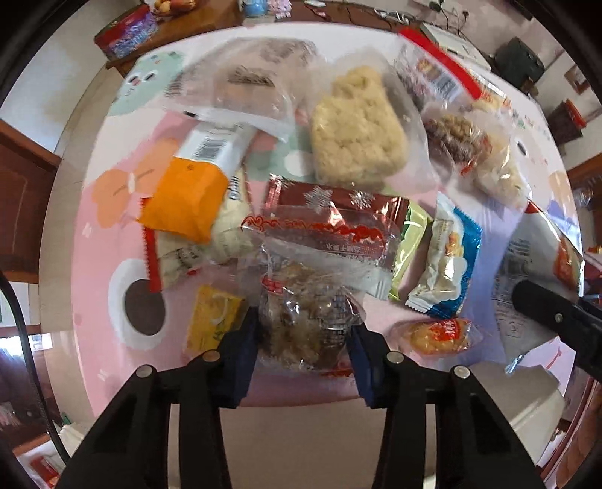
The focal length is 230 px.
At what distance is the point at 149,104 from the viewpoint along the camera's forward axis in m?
0.137

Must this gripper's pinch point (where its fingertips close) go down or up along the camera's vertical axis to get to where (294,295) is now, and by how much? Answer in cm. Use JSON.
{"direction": "up", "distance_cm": 1.9}

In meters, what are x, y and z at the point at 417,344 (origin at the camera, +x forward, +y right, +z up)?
(0.102, 0.061, -0.046)

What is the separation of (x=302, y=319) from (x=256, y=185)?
0.256 ft

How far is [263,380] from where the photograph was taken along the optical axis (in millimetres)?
111

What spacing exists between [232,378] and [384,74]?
0.220m

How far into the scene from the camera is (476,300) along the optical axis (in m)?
0.115

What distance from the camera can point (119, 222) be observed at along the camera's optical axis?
0.123 m

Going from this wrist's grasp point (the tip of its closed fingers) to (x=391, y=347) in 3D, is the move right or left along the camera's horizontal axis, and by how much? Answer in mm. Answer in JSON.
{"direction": "right", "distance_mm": 50}

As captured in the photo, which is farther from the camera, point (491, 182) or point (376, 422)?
point (491, 182)

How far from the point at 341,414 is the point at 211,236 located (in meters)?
0.121

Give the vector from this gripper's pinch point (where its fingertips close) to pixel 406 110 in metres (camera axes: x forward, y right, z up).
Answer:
(0.002, 0.079, 0.142)

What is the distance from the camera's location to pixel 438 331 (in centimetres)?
10.0

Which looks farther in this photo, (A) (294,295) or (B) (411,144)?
(B) (411,144)

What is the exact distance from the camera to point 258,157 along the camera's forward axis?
127 mm

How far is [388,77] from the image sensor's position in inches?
5.37

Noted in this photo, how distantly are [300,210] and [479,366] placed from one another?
0.157m

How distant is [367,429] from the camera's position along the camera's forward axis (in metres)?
0.102

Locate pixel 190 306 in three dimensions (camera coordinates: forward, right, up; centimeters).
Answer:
(11.6, -6.0, -2.8)

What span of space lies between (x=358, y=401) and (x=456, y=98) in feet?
0.832

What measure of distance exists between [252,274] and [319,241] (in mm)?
35

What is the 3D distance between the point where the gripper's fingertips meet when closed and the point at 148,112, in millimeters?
200

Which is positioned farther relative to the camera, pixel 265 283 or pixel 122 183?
pixel 122 183

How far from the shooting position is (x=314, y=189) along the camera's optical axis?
9.5 centimetres

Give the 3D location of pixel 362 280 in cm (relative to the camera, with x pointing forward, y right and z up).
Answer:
(9.1, 2.6, -1.0)
